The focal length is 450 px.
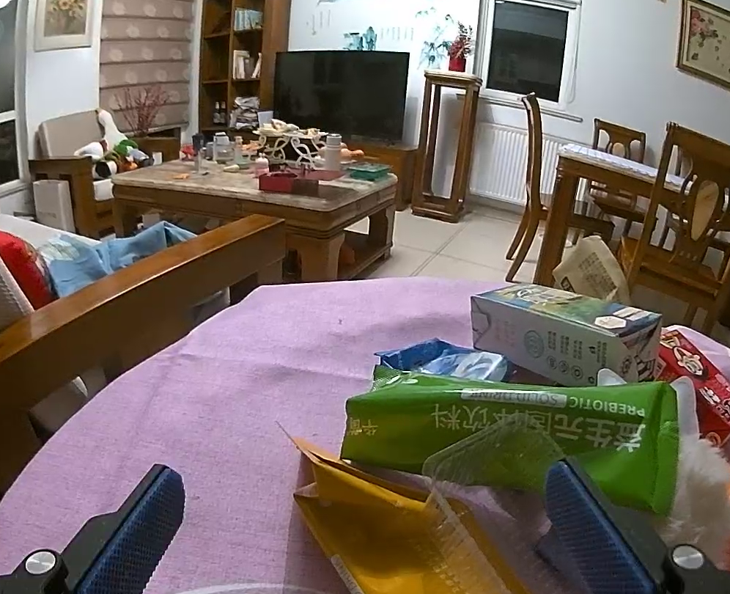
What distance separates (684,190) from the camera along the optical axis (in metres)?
1.280

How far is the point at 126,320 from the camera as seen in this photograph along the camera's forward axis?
2.433ft

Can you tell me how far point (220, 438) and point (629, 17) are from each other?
393.3 cm

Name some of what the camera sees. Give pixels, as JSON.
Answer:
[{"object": "blue wrapper", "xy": [437, 361]}, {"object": "green pouch", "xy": [399, 422]}, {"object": "yellow packet", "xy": [426, 574]}, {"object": "clear plastic tray", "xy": [481, 512]}]

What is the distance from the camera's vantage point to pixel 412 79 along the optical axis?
133.25 inches

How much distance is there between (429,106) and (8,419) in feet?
10.663

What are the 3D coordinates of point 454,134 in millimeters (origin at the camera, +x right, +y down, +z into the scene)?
(682, -1267, 3327)

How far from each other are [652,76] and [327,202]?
288.4cm

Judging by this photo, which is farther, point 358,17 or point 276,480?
point 358,17

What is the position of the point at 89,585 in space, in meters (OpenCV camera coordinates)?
(-0.048, 0.049, 0.056)

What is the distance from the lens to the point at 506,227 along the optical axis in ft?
10.765

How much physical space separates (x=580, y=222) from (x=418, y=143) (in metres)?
1.562

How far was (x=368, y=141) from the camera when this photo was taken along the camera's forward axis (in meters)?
3.465

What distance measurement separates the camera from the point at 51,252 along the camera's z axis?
90.2cm

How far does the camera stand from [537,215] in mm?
2220

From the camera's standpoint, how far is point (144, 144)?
120.94 inches

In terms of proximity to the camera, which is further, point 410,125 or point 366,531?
point 410,125

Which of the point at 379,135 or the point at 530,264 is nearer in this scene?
the point at 530,264
